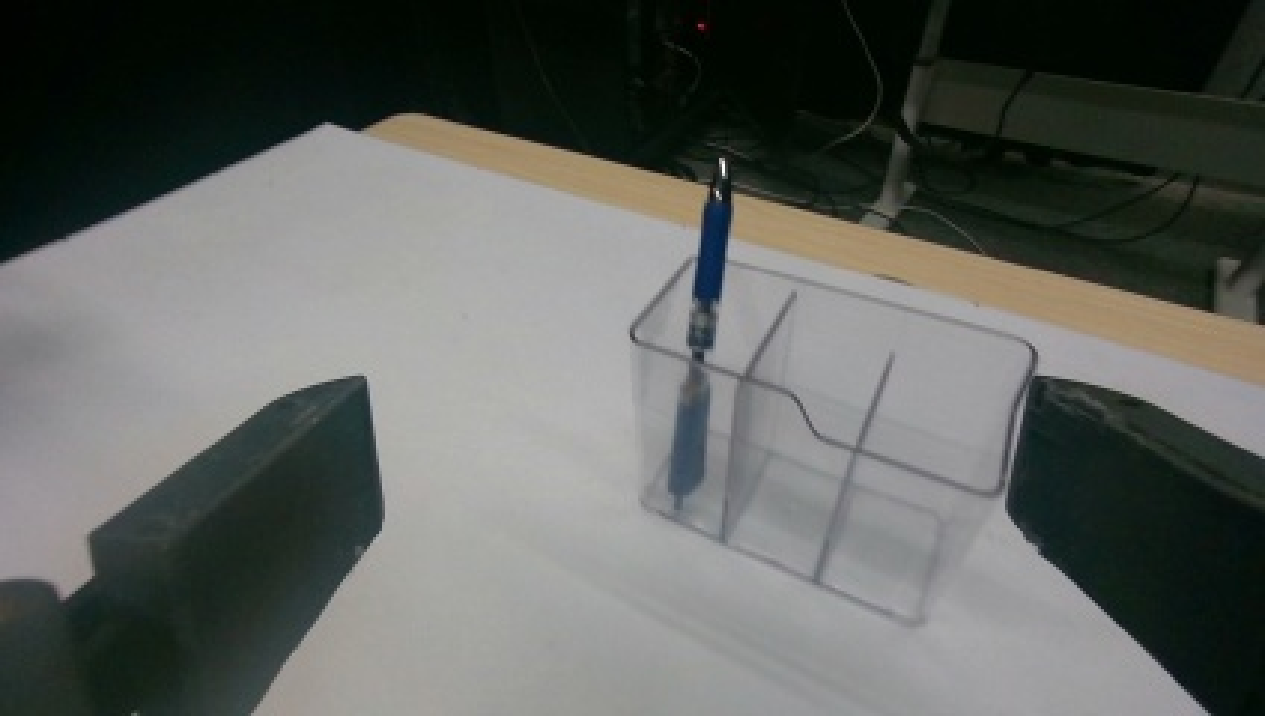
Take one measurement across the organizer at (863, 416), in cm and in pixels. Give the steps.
Physical span ≈ 11.3 cm
Edges: (776, 565), (848, 294)
Apparent span = √((848 - 776)² + (565 - 294)²) = 280 px
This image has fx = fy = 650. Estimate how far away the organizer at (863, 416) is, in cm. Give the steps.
Depth = focal length × physical span / apparent span = 650 × 11.3 / 280 = 26.2 cm
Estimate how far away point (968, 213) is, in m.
1.73
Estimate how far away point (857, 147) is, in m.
2.01
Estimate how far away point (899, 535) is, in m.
0.22
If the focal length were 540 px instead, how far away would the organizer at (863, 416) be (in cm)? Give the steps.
Depth = focal length × physical span / apparent span = 540 × 11.3 / 280 = 21.8 cm
